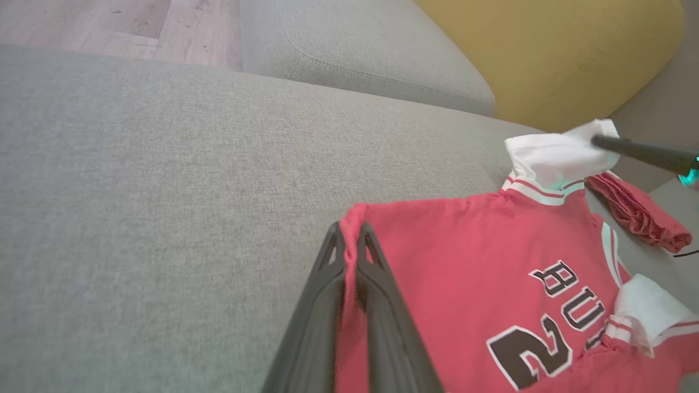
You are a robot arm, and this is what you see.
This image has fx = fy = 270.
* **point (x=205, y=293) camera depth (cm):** 13.5
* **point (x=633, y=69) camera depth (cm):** 57.0
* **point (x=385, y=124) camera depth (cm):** 29.5
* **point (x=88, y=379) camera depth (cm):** 10.2
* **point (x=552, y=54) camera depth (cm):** 58.9
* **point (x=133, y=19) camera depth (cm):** 88.2
